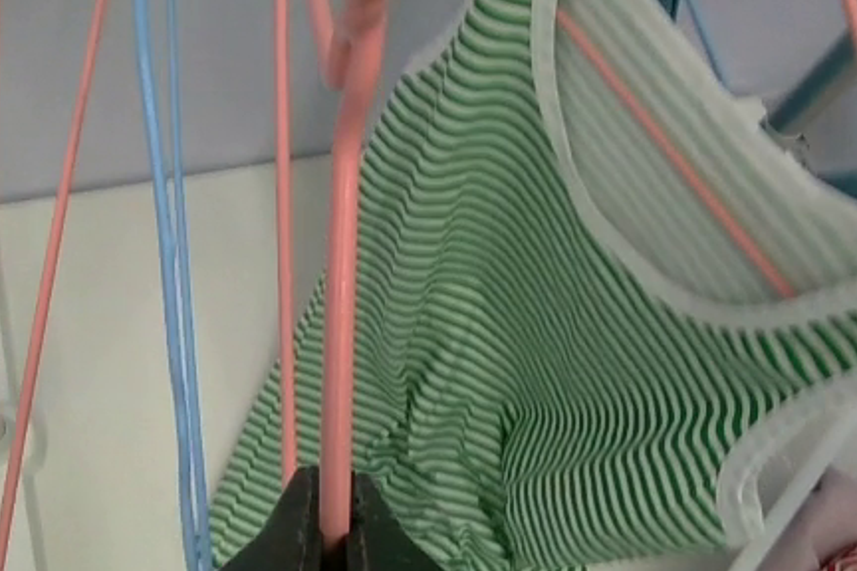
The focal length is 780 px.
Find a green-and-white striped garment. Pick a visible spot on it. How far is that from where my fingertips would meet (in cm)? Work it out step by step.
Where the fingertips would meet: at (342, 484), depth ≈ 14.9 cm
Green-and-white striped garment: at (584, 375), depth ≈ 47.6 cm
Ahead = object depth - fingertip depth = 47.6 - 14.9 = 32.7 cm
Right of the fingertips ≈ 14.5 cm
Down from the fingertips ≈ -2.4 cm
Distance = √(ahead² + right² + down²) = √(32.7² + 14.5² + (-2.4)²) = 35.9 cm
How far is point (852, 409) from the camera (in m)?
0.57
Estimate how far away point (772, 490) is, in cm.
56.0
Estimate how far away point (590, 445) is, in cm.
47.4
